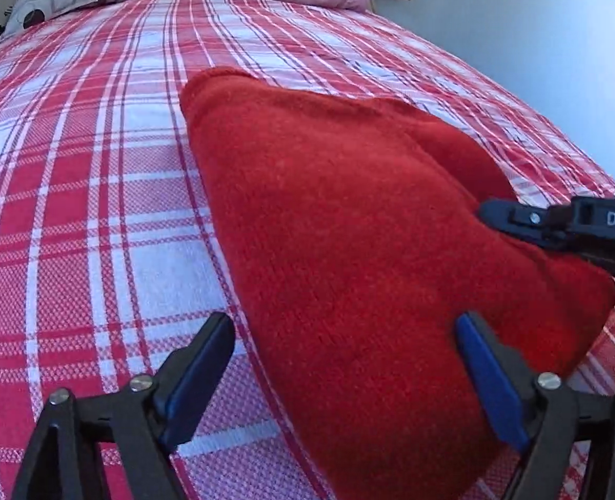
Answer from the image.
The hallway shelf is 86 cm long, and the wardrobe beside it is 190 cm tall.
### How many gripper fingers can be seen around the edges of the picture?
Three fingers

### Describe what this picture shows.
A gripper with dark fingers is reaching around a soft red piece of fabric that lies on a red-and-white plaid cloth.

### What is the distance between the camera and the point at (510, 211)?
~160 millimeters

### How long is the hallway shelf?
The hallway shelf is 86 cm long.

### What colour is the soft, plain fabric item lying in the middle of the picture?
The soft fabric item is red.

